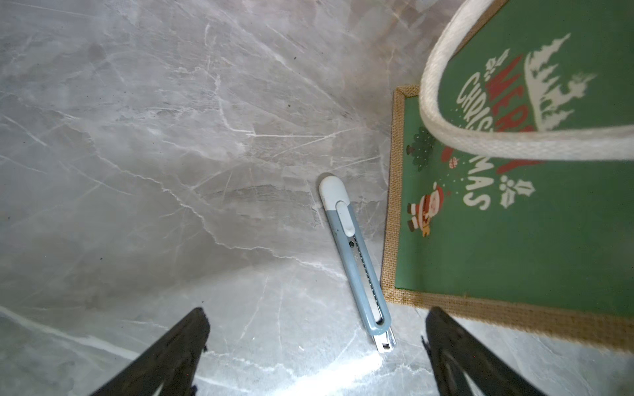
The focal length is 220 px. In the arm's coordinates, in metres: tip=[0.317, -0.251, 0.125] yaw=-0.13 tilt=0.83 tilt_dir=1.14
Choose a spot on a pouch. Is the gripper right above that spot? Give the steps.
Pouch: at (514, 222)
Spot straight below the gripper: (275, 296)
Offset right in the image ≈ 0.124 m
Offset up in the image ≈ 0.045 m
Image right, in the arm's axes = (cos(yaw), sin(yaw)) = (cos(-0.13), sin(-0.13)) = (0.992, -0.130)
Image up, in the arm's axes = (-sin(yaw), cos(yaw)) = (0.130, 0.992)
Move = offset right · image right + offset up · image up = 0.124 · (0.992, -0.130) + 0.045 · (0.130, 0.992) = (0.129, 0.029) m
Target = tip + move = (0.317, -0.251) + (0.129, 0.029) = (0.446, -0.222) m
Distance to move = √(0.129² + 0.029²) = 0.132 m
Lined up (within 0.02 m)? 0.132 ≥ 0.02, so no
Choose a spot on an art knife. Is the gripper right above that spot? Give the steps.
Art knife: at (355, 257)
Spot straight below the gripper: (275, 296)
Offset right in the image ≈ 0.075 m
Offset up in the image ≈ 0.032 m
Image right, in the arm's axes = (cos(yaw), sin(yaw)) = (cos(-0.13), sin(-0.13)) = (0.992, -0.130)
Image up, in the arm's axes = (-sin(yaw), cos(yaw)) = (0.130, 0.992)
Move = offset right · image right + offset up · image up = 0.075 · (0.992, -0.130) + 0.032 · (0.130, 0.992) = (0.079, 0.022) m
Target = tip + move = (0.317, -0.251) + (0.079, 0.022) = (0.396, -0.229) m
Distance to move = √(0.079² + 0.022²) = 0.082 m
Lined up (within 0.02 m)? 0.082 ≥ 0.02, so no
